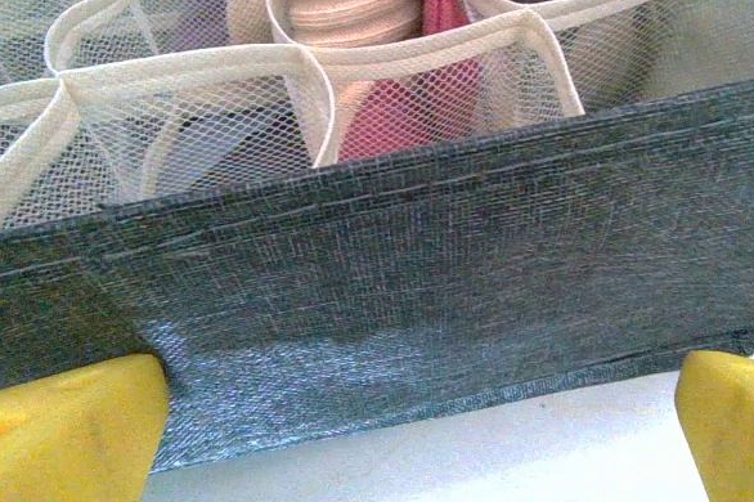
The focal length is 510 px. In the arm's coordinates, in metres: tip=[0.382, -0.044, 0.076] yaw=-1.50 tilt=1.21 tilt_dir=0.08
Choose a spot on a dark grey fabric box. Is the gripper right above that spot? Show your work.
Dark grey fabric box: at (449, 258)
Going straight down, the gripper lands at: (431, 473)
Error right in the picture: about 0.007 m
Error up in the picture: about 0.015 m
Picture right, in the arm's axes = (cos(yaw), sin(yaw)) = (cos(-1.50), sin(-1.50)) = (0.071, -0.997)
Picture up, in the arm's axes = (-sin(yaw), cos(yaw)) = (0.997, 0.071)
Move = error right * picture right + error up * picture up = 0.007 * (0.071, -0.997) + 0.015 * (0.997, 0.071) = (0.015, -0.006) m
Target = tip + move = (0.382, -0.044) + (0.015, -0.006) = (0.397, -0.050) m
Distance to move = sqrt(0.015^2 + (-0.006)^2) = 0.016 m
Lined up (within 0.02 m)? 0.016 < 0.02, so yes
